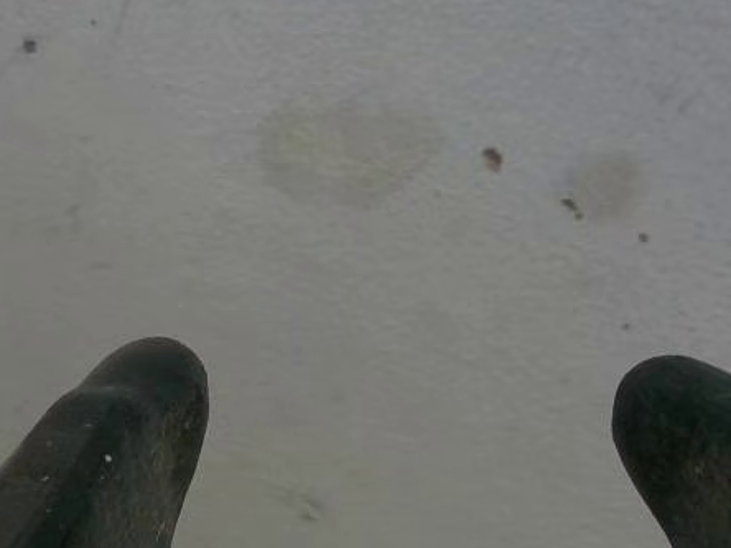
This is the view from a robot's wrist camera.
### I need to know: is the surface at column 144, row 451 nearer the camera than the surface at column 247, row 456 is? Reply YES or NO.
YES

### Which of the surface at column 522, row 329 and the surface at column 303, row 471 is at the greater distance from the camera?
The surface at column 303, row 471

### Is distance camera to the surface at column 367, row 201 smaller than 200 mm? Reply YES or NO.
NO

